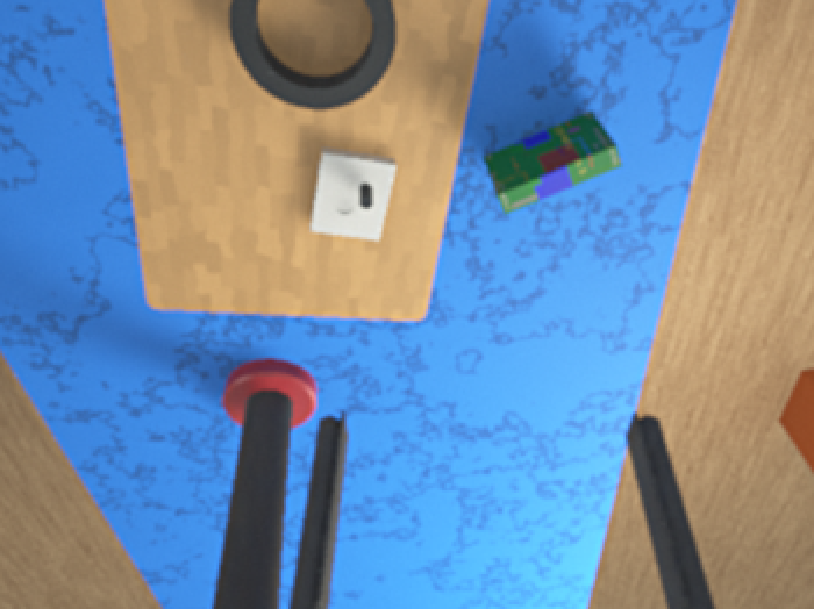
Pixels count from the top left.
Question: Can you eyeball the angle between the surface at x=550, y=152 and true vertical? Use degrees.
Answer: 0

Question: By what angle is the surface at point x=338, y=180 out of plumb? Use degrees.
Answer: 90

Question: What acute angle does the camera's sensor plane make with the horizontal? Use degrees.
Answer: 41

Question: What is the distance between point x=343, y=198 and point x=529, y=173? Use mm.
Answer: 147

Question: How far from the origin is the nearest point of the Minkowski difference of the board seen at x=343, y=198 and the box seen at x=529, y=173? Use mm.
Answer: 69

